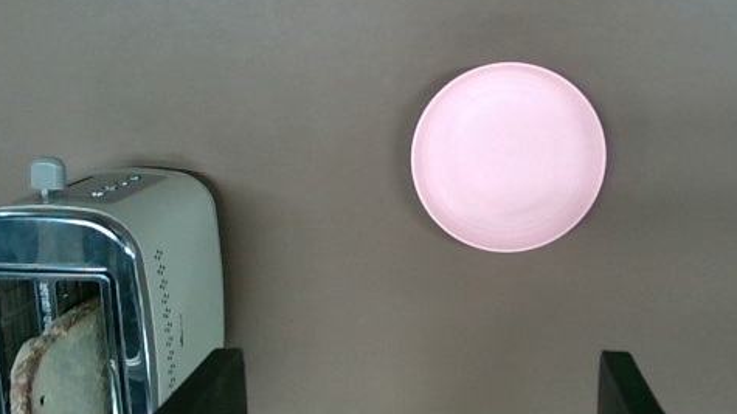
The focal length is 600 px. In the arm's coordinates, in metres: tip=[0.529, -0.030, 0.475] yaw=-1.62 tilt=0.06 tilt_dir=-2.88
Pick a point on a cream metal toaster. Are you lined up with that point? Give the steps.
Cream metal toaster: pixel (121, 238)
Spot straight below the gripper: (441, 153)
Error right in the picture ≈ -0.251 m
Error up in the picture ≈ -0.040 m
Picture right, in the arm's axes = (cos(yaw), sin(yaw)) = (cos(-1.62), sin(-1.62)) = (-0.049, -0.999)
Picture up, in the arm's axes = (-sin(yaw), cos(yaw)) = (0.999, -0.049)
Move = error right × picture right + error up × picture up = -0.251 × (-0.049, -0.999) + (-0.040) × (0.999, -0.049) = (-0.028, 0.253) m
New position = tip + move = (0.529, -0.030) + (-0.028, 0.253) = (0.501, 0.223) m
Length of the move = √((-0.028)² + 0.253²) = 0.255 m
Lined up (within 0.02 m)? 0.255 ≥ 0.02, so no
